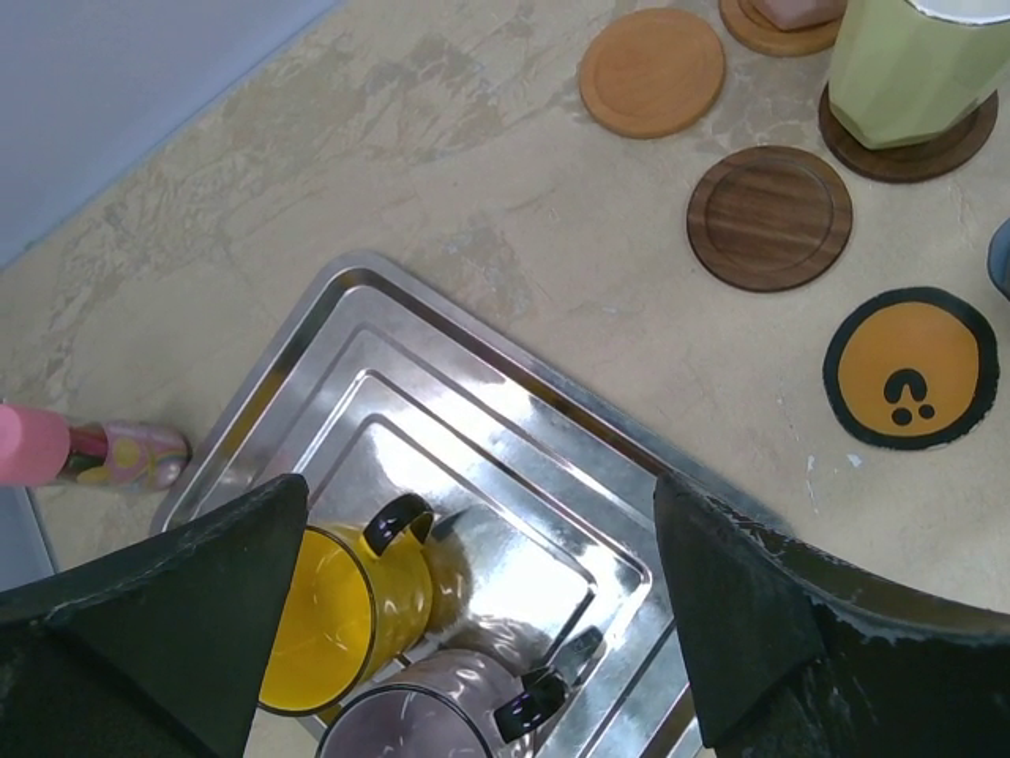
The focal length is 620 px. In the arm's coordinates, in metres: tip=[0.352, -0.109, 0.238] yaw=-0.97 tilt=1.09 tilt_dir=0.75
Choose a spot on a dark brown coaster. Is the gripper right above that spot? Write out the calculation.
Dark brown coaster: at (769, 212)
Where the gripper would land: (597, 514)
Error right in the picture ≈ 0.106 m
Error up in the picture ≈ 0.169 m
Picture right, in the arm's axes = (cos(yaw), sin(yaw)) = (cos(-0.97), sin(-0.97)) = (0.565, -0.825)
Picture up, in the arm's axes = (-sin(yaw), cos(yaw)) = (0.825, 0.565)
Move = error right × picture right + error up × picture up = 0.106 × (0.565, -0.825) + 0.169 × (0.825, 0.565) = (0.199, 0.008) m
New position = tip + move = (0.352, -0.109) + (0.199, 0.008) = (0.551, -0.101) m
Length of the move = √(0.199² + 0.008²) = 0.199 m
Lined up (within 0.02 m)? 0.199 ≥ 0.02, so no
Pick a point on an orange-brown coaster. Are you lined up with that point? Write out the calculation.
Orange-brown coaster: at (654, 67)
Where the gripper would land: (597, 514)
Error right in the picture ≈ 0.047 m
Error up in the picture ≈ 0.276 m
Picture right, in the arm's axes = (cos(yaw), sin(yaw)) = (cos(-0.97), sin(-0.97)) = (0.565, -0.825)
Picture up, in the arm's axes = (-sin(yaw), cos(yaw)) = (0.825, 0.565)
Move = error right × picture right + error up × picture up = 0.047 × (0.565, -0.825) + 0.276 × (0.825, 0.565) = (0.254, 0.117) m
New position = tip + move = (0.352, -0.109) + (0.254, 0.117) = (0.606, 0.008) m
Length of the move = √(0.254² + 0.117²) = 0.280 m
Lined up (within 0.02 m)? 0.280 ≥ 0.02, so no
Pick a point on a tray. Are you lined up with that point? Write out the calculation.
Tray: at (381, 394)
Where the gripper would land: (597, 514)
Error right in the picture ≈ -0.137 m
Error up in the picture ≈ 0.077 m
Picture right, in the arm's axes = (cos(yaw), sin(yaw)) = (cos(-0.97), sin(-0.97)) = (0.565, -0.825)
Picture up, in the arm's axes = (-sin(yaw), cos(yaw)) = (0.825, 0.565)
Move = error right × picture right + error up × picture up = -0.137 × (0.565, -0.825) + 0.077 × (0.825, 0.565) = (-0.014, 0.157) m
New position = tip + move = (0.352, -0.109) + (-0.014, 0.157) = (0.338, 0.048) m
Length of the move = √((-0.014)² + 0.157²) = 0.158 m
Lined up (within 0.02 m)? 0.158 ≥ 0.02, so no
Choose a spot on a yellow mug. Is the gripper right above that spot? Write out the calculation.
Yellow mug: at (324, 616)
Where the gripper would land: (597, 514)
Error right in the picture ≈ -0.166 m
Error up in the picture ≈ -0.061 m
Picture right, in the arm's axes = (cos(yaw), sin(yaw)) = (cos(-0.97), sin(-0.97)) = (0.565, -0.825)
Picture up, in the arm's axes = (-sin(yaw), cos(yaw)) = (0.825, 0.565)
Move = error right × picture right + error up × picture up = -0.166 × (0.565, -0.825) + (-0.061) × (0.825, 0.565) = (-0.144, 0.102) m
New position = tip + move = (0.352, -0.109) + (-0.144, 0.102) = (0.208, -0.007) m
Length of the move = √((-0.144)² + 0.102²) = 0.176 m
Lined up (within 0.02 m)? 0.176 ≥ 0.02, so no
